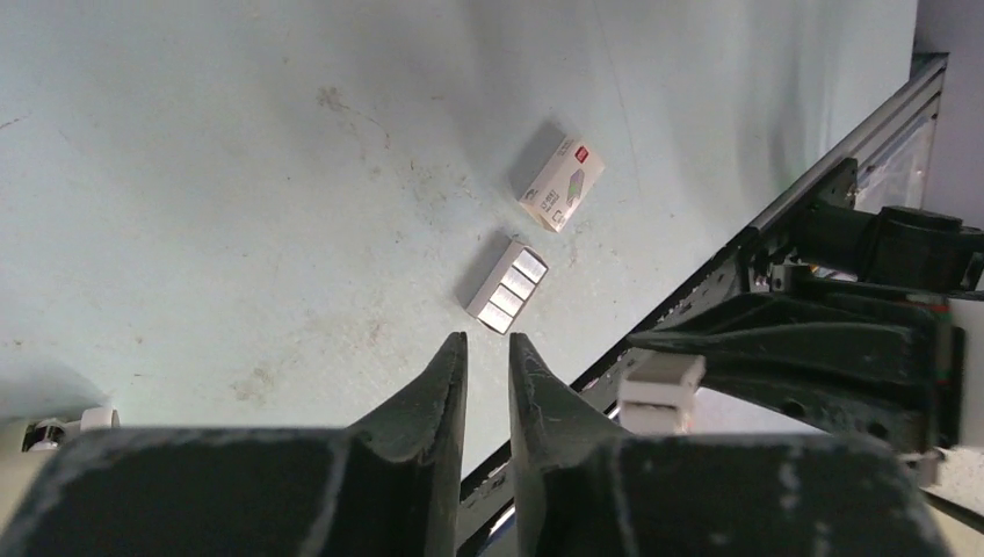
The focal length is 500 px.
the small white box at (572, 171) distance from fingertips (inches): 7
